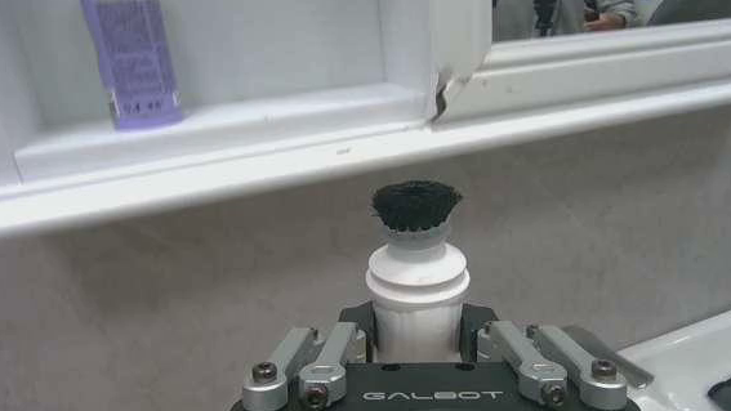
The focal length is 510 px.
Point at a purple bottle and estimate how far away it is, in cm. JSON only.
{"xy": [120, 3], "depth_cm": 29.5}
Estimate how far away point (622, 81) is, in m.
0.402
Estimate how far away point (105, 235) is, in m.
0.399
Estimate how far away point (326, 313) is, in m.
0.495
